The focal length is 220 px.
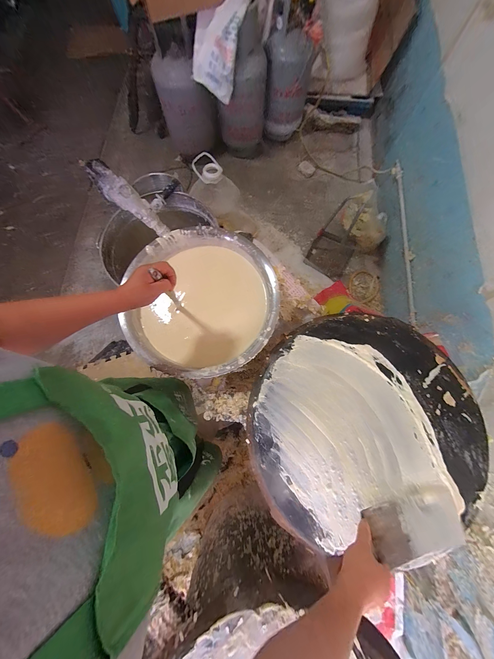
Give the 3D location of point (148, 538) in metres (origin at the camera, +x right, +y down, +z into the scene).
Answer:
(-0.097, 0.204, 0.217)

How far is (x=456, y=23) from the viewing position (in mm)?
1103

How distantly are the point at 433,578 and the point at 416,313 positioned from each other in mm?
1110

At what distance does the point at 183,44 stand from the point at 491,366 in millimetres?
2106

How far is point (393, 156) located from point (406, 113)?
0.23 meters

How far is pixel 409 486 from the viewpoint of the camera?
0.55 metres

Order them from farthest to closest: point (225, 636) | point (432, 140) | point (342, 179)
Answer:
point (342, 179) → point (432, 140) → point (225, 636)

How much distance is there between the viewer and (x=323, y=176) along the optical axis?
1737mm

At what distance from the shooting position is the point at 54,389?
0.715ft

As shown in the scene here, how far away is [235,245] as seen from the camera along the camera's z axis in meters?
0.72

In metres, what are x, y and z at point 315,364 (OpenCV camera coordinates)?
(0.190, 0.097, 0.622)

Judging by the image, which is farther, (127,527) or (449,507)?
(449,507)

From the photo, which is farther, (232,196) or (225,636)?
(232,196)

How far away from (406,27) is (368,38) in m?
0.23

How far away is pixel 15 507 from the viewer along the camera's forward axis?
152 mm

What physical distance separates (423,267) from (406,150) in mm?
849

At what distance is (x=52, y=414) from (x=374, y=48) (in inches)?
113.45

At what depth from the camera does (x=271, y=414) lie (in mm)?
598

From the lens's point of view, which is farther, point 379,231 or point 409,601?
point 379,231

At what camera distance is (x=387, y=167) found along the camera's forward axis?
1498 millimetres

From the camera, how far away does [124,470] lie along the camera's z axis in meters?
0.22

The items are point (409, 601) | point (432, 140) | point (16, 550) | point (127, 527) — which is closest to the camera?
point (16, 550)

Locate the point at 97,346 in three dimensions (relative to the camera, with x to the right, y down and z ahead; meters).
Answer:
(-0.926, 0.107, 1.383)
